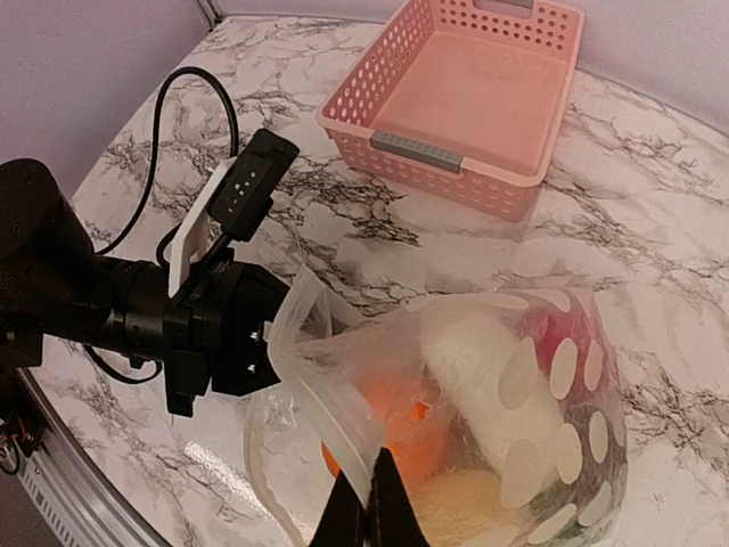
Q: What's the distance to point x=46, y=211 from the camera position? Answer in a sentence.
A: I'd say 13.0 centimeters.
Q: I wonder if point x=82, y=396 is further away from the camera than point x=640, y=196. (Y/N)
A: Y.
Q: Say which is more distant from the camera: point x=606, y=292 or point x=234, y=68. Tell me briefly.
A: Point x=234, y=68.
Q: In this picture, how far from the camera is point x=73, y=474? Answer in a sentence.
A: I'd say 34.2 centimeters.
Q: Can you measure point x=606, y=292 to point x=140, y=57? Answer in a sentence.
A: The distance is about 82.2 centimeters.
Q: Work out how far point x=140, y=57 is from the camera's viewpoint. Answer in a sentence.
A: It's about 59.9 centimeters away.
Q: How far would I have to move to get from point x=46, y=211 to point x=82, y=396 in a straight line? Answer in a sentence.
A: It's about 36.5 centimeters.
